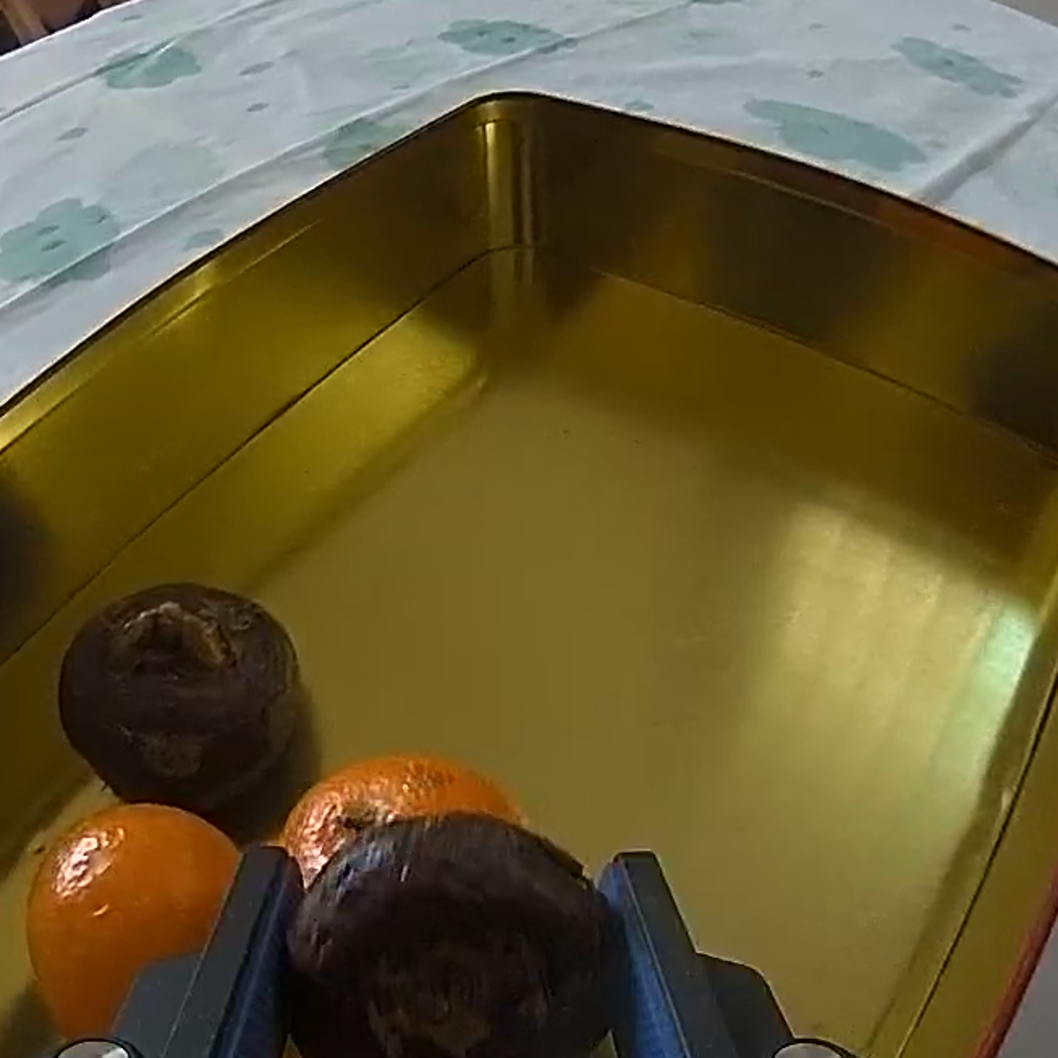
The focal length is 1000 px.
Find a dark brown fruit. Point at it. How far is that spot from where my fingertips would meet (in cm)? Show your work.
Where the fingertips would meet: at (451, 891), depth ≈ 12.9 cm
Dark brown fruit: at (181, 688), depth ≈ 15.2 cm
Forward = object depth - fingertip depth = 15.2 - 12.9 = 2.3 cm
Right of the fingertips ≈ -4.2 cm
Down from the fingertips ≈ -2.5 cm
Distance = √(forward² + right² + down²) = √(2.3² + (-4.2)² + (-2.5)²) = 5.4 cm
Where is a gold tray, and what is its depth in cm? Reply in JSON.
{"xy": [764, 526], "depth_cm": 19.6}
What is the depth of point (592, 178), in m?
0.230
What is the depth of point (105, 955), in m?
0.120
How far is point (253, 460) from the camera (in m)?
0.217
